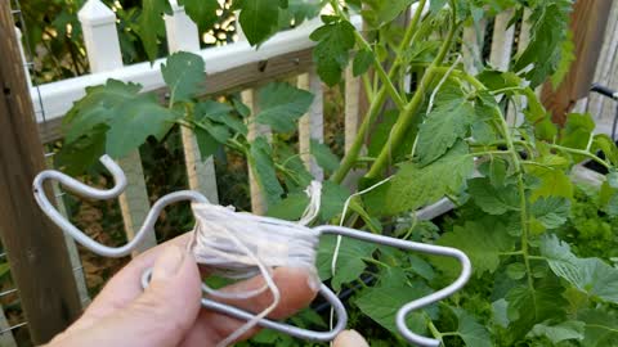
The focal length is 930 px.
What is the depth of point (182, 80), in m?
0.91
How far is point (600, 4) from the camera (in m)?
1.55
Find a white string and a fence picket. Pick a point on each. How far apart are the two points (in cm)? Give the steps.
White string: pixel (339, 237), depth ≈ 71.3 cm
Fence picket: pixel (71, 246), depth ≈ 119.1 cm
Difference in the image plane ≈ 33.0 cm
Depth difference = 119.1 − 71.3 = 47.8 cm
Total distance = √(difference in the image plane² + depth difference²) = √(33.0² + 47.8²) = 58.1 cm
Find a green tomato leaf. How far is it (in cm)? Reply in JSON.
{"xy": [421, 183], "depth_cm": 81.7}
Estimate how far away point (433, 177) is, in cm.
80.9
